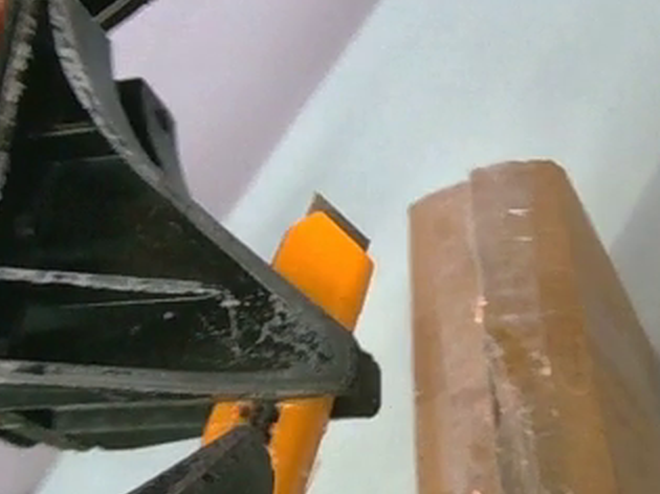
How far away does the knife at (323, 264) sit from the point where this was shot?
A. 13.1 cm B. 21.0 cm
B
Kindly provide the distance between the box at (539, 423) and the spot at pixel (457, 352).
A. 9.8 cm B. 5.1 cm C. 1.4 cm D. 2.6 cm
B
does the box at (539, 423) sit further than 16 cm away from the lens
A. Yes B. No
A
